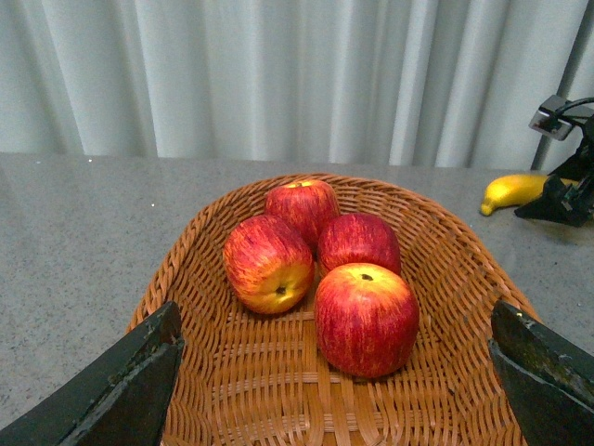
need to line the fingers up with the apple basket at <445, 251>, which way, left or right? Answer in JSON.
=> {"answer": "right"}
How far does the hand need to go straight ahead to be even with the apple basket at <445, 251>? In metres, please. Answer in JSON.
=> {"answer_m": 0.181}
